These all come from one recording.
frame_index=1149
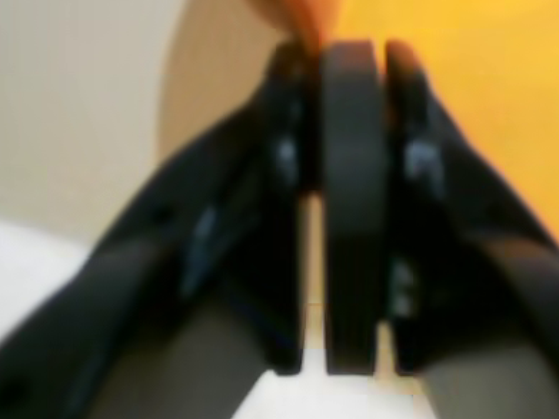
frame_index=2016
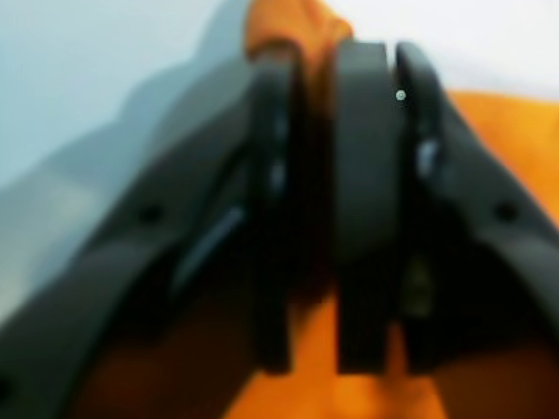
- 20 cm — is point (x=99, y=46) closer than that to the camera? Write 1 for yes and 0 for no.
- 1
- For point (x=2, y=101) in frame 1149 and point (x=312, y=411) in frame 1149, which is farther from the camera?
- My answer is point (x=312, y=411) in frame 1149.
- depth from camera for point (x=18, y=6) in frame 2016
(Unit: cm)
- I'd say 12.0 cm.
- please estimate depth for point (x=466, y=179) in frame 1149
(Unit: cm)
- Around 9.0 cm.
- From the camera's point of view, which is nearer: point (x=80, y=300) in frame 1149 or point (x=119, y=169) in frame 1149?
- Point (x=80, y=300) in frame 1149 is closer.
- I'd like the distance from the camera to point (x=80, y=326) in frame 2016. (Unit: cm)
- 7.3 cm, roughly.
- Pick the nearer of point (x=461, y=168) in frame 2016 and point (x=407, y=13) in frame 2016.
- I'd say point (x=461, y=168) in frame 2016.
